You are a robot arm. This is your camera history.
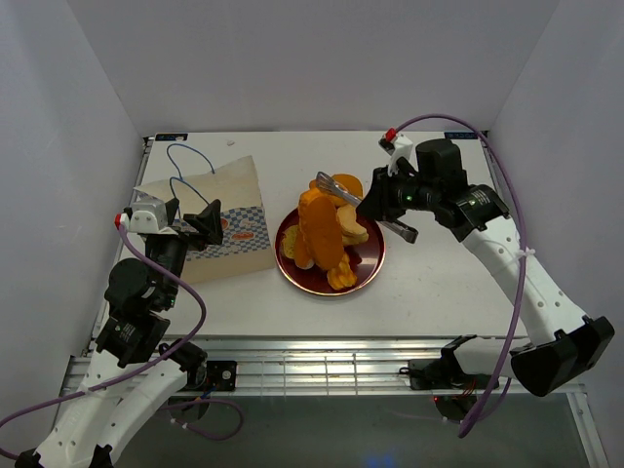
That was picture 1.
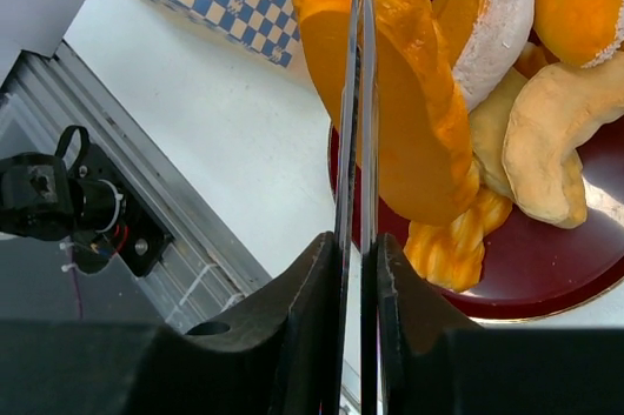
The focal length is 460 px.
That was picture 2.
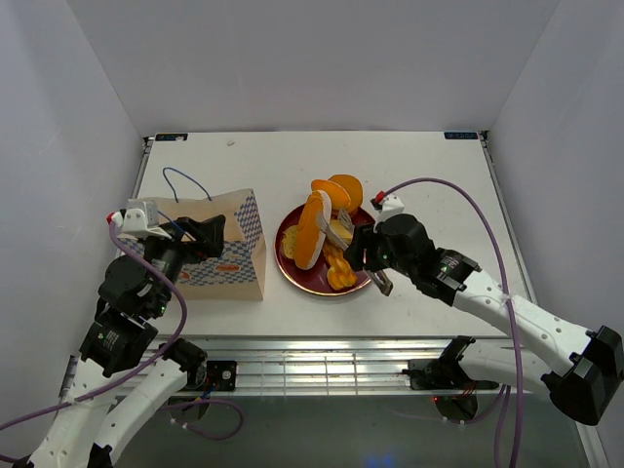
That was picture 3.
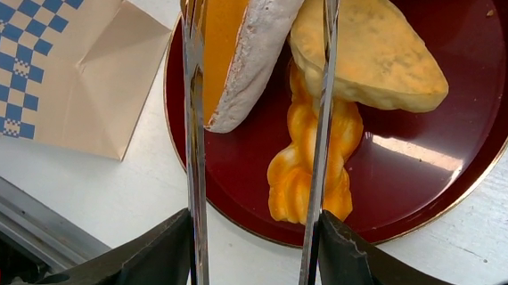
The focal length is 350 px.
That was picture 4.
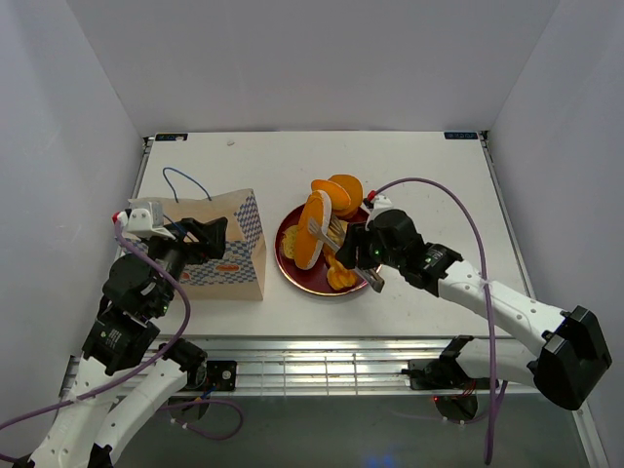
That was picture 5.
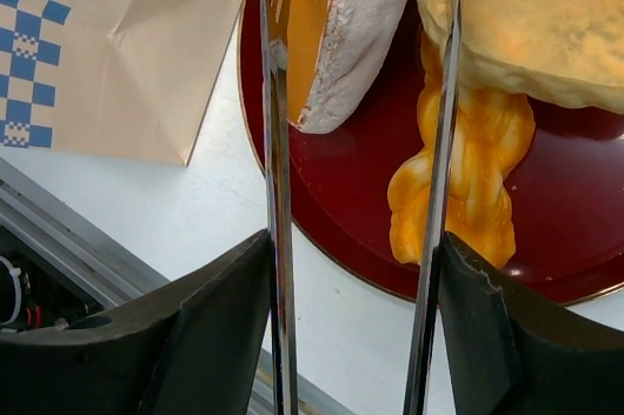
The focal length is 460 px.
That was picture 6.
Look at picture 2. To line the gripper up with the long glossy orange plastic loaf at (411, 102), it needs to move 23 millimetres right.
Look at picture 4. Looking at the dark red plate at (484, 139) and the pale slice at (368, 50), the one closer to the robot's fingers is the pale slice.
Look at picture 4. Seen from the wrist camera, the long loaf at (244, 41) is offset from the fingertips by 11 millimetres left.
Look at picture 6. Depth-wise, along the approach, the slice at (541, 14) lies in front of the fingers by 82 millimetres.
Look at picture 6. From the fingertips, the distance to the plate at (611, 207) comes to 157 millimetres.
